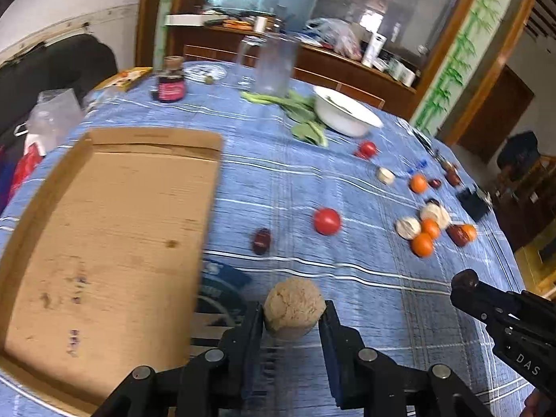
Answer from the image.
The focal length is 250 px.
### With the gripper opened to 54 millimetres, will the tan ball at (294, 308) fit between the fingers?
yes

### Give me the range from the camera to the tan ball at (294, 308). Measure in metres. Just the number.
0.102

